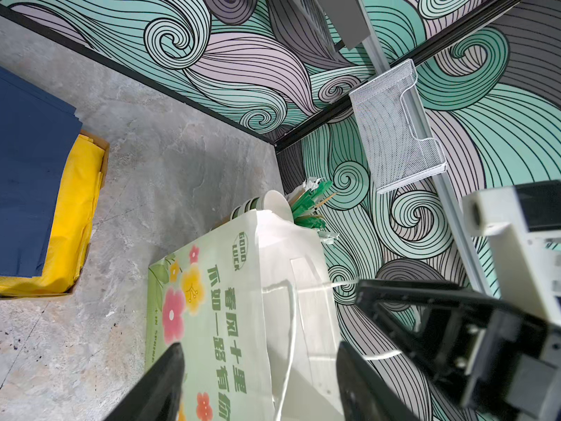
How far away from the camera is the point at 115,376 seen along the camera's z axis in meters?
0.30

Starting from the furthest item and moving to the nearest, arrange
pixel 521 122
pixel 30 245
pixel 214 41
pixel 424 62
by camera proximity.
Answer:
pixel 424 62
pixel 521 122
pixel 214 41
pixel 30 245

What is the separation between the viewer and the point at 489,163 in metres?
0.59

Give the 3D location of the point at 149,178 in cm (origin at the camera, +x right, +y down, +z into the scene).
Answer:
(-25.1, -5.7, 43.1)

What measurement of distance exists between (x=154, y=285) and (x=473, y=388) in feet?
1.21

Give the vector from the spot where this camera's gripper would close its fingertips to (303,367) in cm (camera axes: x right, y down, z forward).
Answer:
(3.7, 13.0, 20.2)

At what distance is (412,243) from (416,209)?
8.4 cm

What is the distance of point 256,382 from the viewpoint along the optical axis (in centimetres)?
19.3

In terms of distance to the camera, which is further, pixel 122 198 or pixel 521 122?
pixel 521 122

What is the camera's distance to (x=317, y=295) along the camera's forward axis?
29.7cm

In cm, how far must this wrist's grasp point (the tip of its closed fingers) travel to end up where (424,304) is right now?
13.4

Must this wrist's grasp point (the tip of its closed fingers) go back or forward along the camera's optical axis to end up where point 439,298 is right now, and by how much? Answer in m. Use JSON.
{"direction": "forward", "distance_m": 0.076}

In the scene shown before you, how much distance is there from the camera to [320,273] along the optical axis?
296 mm

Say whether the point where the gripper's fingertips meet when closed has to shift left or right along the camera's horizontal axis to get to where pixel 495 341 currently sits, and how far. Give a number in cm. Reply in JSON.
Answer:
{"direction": "right", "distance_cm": 13.4}

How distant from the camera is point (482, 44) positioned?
61.2cm

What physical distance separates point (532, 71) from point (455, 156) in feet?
0.65

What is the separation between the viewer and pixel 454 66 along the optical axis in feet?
2.10

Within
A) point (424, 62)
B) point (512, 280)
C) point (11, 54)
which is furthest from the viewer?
point (424, 62)

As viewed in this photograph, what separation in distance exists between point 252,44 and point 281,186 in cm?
38.9

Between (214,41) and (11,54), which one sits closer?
(11,54)

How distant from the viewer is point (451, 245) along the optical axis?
2.017 feet

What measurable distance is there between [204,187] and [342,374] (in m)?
0.50

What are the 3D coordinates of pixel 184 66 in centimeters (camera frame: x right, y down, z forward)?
(-22.1, -30.9, 53.2)

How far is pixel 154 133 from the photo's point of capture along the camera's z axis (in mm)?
469

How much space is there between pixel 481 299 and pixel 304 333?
19.6 cm

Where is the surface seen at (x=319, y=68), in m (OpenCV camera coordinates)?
(0.100, -0.355, 0.653)
